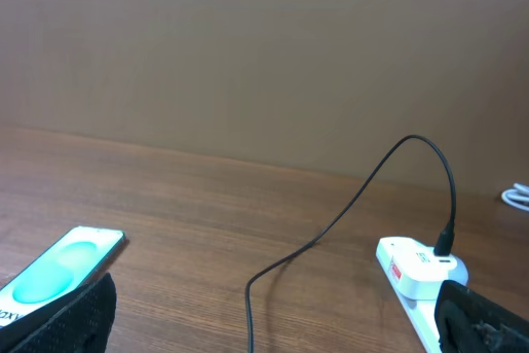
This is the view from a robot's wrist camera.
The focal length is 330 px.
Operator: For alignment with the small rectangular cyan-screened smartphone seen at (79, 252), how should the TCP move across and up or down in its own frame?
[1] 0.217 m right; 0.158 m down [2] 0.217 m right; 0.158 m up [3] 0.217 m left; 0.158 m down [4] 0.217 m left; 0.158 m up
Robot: [3]
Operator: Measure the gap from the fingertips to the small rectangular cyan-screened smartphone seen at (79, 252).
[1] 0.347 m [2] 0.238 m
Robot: [1]
